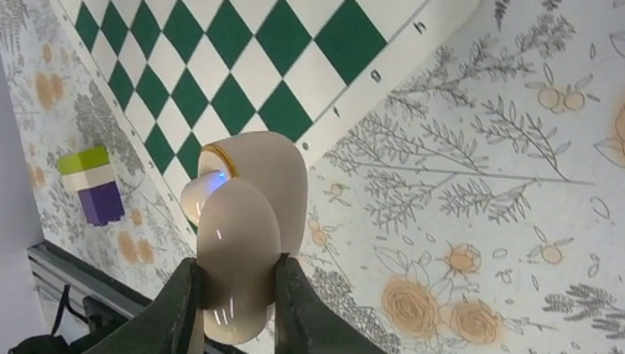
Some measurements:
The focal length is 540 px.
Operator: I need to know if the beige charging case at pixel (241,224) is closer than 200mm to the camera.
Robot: yes
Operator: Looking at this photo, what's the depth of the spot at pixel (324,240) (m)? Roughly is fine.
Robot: approx. 0.38m
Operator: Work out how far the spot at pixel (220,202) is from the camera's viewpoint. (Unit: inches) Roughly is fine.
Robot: approx. 5in
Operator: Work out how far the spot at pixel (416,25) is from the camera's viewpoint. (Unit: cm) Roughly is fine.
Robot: approx. 29cm
